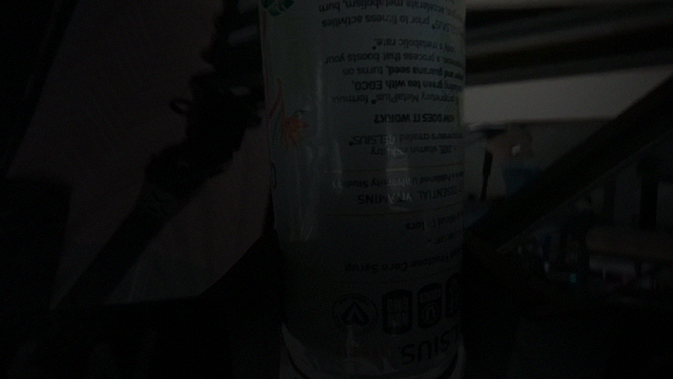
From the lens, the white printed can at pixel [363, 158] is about 0.079 m away.
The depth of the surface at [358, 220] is 0.080 m.
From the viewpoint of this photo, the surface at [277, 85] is 0.086 m away.
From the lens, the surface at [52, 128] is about 0.520 m away.
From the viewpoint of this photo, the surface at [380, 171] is 0.079 m away.
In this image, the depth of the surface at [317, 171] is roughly 0.082 m.
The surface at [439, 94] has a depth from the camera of 0.082 m.
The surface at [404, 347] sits 0.083 m from the camera.
